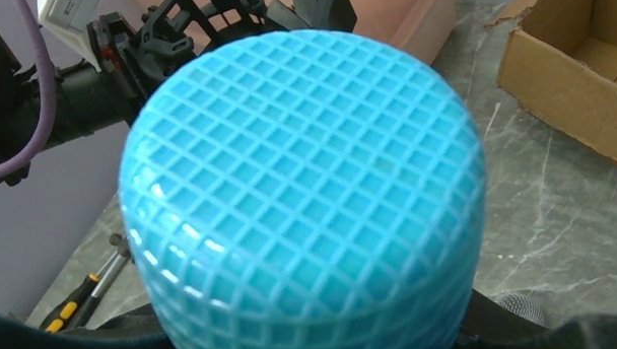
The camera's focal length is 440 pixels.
How much more depth does the spot at (131, 303) have than the spot at (91, 346)? Measure in centimeters.
57.8
closer to camera: the spot at (411, 38) or the spot at (315, 26)?
spot at (315, 26)
The screwdriver at (83, 295) — depth? Measure in centimeters.
63.7
What is the depth value of the spot at (119, 306)? Measure in centimeters.
61.9
I'd like the distance from the camera to the spot at (351, 83). Measure in centimeters.
5.7
camera to the spot at (615, 120) distance pls
Measure in centimeters.
33.9
The spot at (119, 306) from the screwdriver at (83, 295), distance? Measure in centimeters.
5.9
